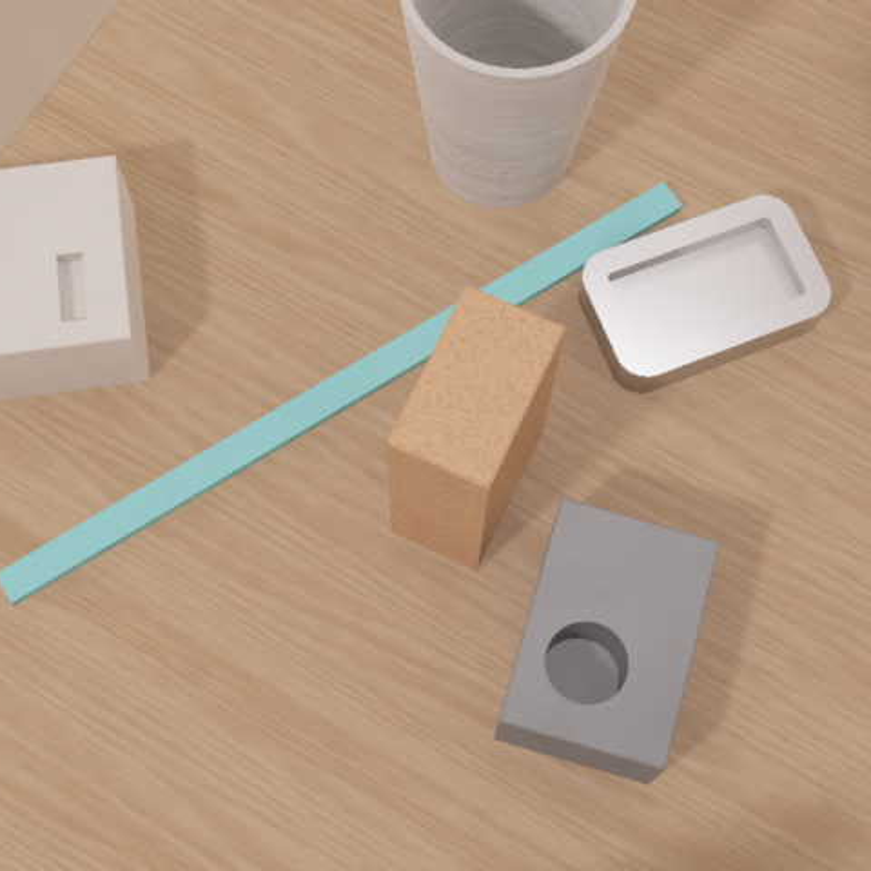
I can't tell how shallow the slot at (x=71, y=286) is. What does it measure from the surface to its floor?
0.6 cm

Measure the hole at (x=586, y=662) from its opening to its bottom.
2.5 cm

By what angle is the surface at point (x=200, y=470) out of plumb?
90 degrees

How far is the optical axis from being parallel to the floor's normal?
19 degrees

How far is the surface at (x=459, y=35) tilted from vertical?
6 degrees

